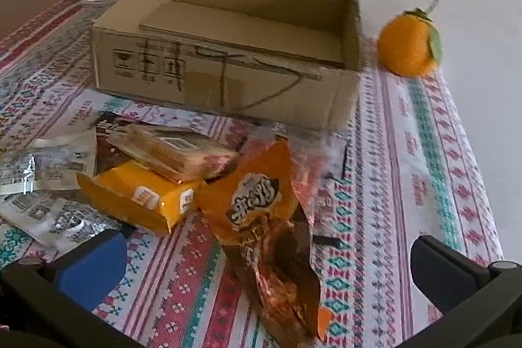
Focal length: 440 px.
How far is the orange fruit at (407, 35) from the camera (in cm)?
56.3
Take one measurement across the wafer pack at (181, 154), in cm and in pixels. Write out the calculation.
Actual size ≈ 7.4 cm
Opposite edges: (125, 127), (218, 172)
Apparent size = √((218 - 125)² + (172 - 127)²) = 103 px
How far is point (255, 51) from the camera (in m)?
0.510
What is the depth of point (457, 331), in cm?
6.4
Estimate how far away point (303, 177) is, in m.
0.317
